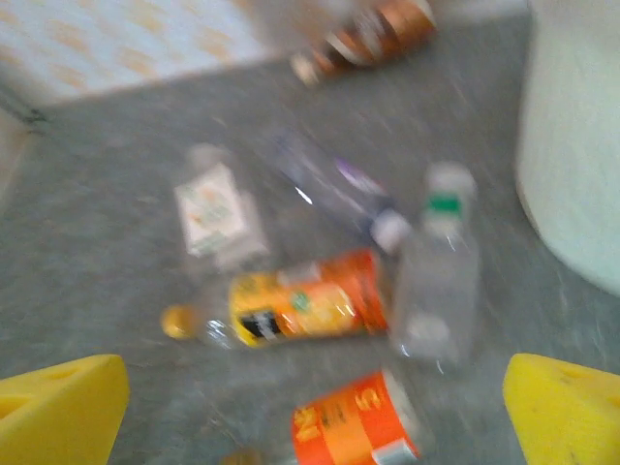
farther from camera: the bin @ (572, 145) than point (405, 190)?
No.
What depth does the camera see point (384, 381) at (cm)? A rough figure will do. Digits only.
26
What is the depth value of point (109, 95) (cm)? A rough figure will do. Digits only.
63
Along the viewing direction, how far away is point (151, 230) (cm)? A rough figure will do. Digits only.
46
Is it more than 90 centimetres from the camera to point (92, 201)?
No.
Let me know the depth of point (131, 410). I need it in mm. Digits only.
370
